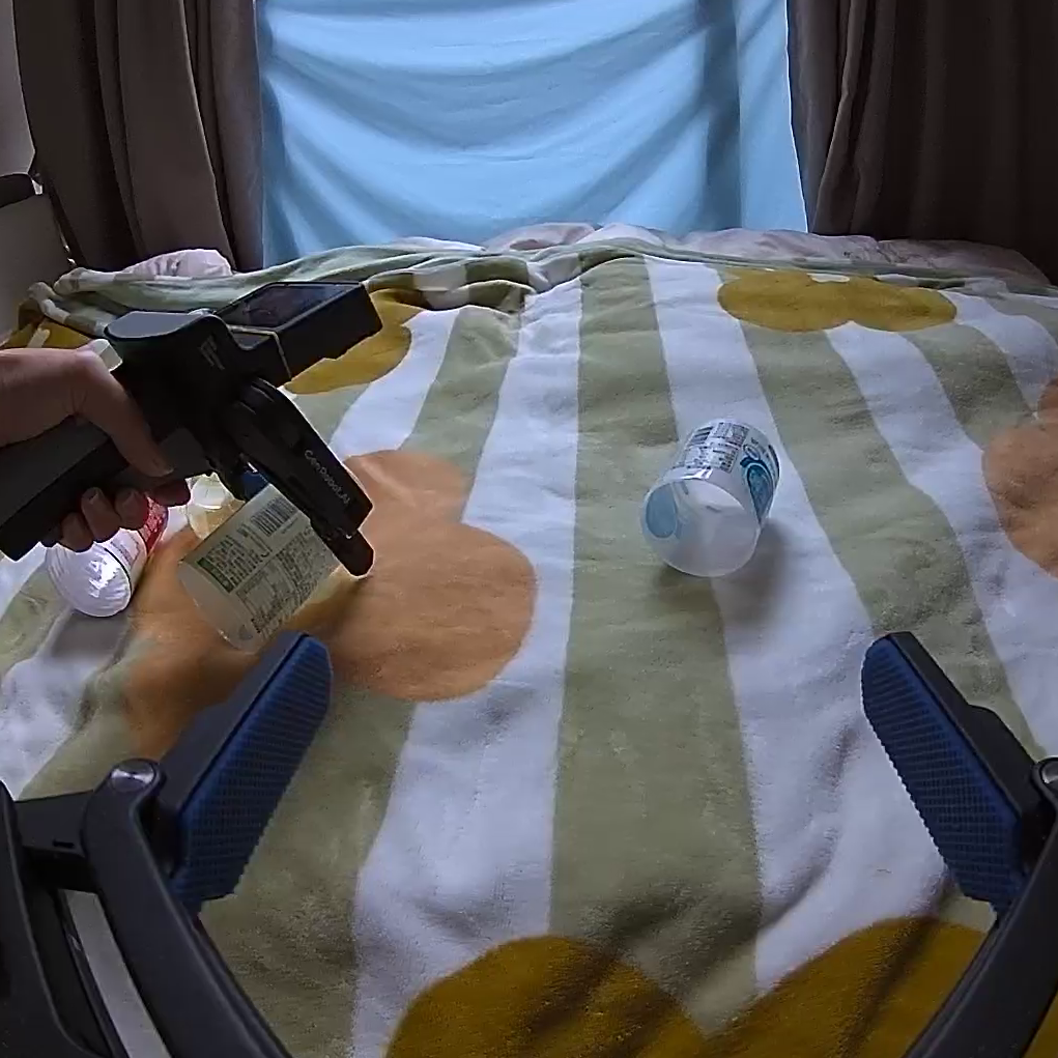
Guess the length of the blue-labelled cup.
3.4 in
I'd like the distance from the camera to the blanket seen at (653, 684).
10.2 in
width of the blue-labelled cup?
2.2 in
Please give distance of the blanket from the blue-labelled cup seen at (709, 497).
3.7 in
